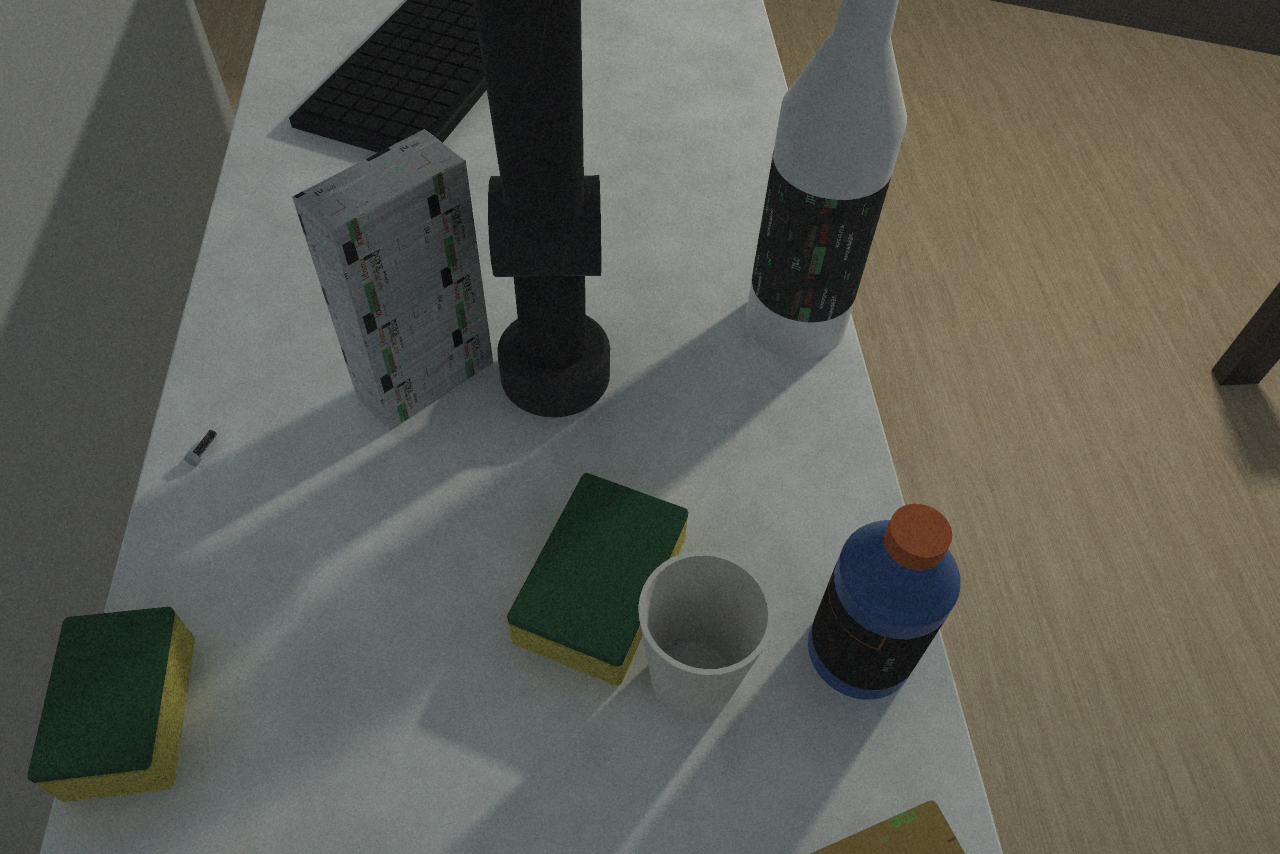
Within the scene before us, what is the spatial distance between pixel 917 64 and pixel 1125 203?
645 millimetres

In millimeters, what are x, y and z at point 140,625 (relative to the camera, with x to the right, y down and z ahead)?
(-274, 109, 539)

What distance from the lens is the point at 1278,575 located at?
1658 mm

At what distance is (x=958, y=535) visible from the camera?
1685 millimetres

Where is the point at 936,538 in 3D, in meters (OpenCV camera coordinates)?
(0.143, 0.054, 0.473)

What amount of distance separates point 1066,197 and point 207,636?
2144 mm

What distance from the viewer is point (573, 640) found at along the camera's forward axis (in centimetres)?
54.8

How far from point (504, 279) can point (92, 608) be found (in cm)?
60.9

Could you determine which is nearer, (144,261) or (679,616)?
(679,616)

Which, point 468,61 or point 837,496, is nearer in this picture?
point 837,496

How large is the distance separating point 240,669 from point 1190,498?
1.686m

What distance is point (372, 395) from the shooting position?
0.653 meters

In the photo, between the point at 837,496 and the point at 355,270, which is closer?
the point at 355,270

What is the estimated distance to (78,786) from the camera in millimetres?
505

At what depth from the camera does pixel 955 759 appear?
55.0 centimetres

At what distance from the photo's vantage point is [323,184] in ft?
1.801

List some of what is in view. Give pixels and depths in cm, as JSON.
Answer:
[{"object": "bottle", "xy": [885, 603], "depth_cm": 48.9}]

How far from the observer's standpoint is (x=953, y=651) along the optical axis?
61.31 inches
